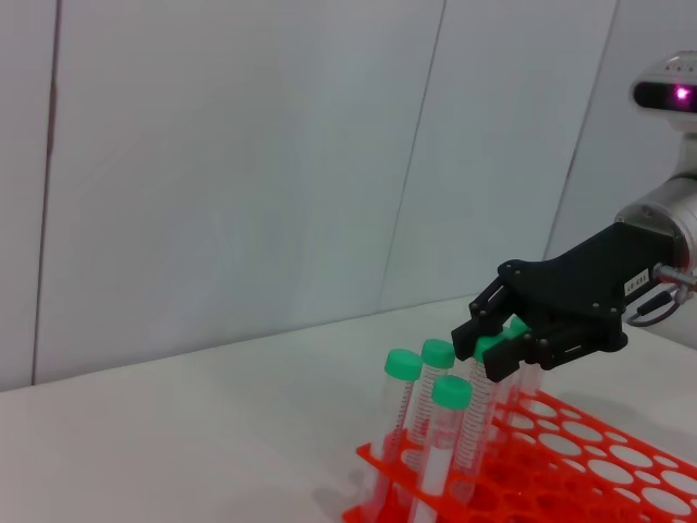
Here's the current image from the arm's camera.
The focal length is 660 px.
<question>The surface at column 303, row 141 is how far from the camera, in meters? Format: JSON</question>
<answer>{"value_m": 0.626}</answer>
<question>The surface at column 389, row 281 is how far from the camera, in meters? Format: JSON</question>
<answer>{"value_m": 0.799}</answer>
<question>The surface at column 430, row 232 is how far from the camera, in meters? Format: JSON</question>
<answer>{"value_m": 0.822}</answer>
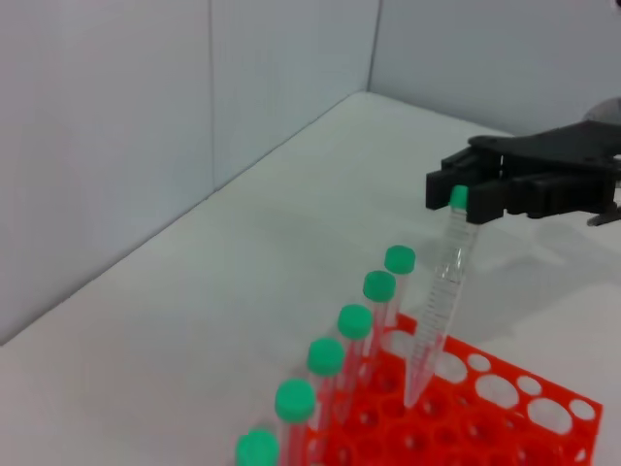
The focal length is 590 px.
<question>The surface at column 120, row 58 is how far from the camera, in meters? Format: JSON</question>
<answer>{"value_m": 0.466}</answer>
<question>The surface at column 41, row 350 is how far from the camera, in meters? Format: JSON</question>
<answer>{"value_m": 0.471}</answer>
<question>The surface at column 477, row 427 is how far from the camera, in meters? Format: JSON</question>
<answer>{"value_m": 0.393}</answer>
